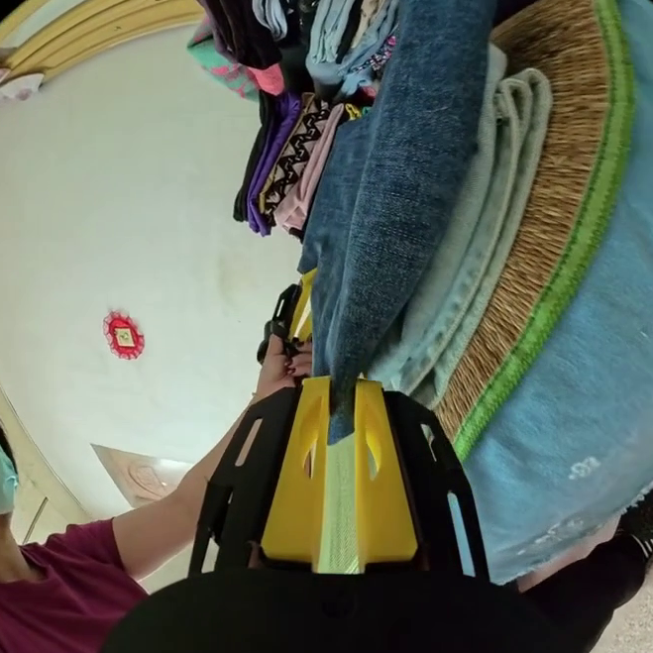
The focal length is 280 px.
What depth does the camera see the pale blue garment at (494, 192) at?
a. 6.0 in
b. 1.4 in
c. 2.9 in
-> a
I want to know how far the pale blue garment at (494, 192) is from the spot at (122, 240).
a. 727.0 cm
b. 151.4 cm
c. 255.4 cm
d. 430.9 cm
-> b
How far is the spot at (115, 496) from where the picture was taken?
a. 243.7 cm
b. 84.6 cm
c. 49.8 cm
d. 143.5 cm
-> a
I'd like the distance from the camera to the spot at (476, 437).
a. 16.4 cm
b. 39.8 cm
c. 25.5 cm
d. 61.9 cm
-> a
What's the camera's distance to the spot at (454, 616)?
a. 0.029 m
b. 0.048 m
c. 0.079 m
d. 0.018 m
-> a
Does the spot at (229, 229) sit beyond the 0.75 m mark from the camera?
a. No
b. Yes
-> b
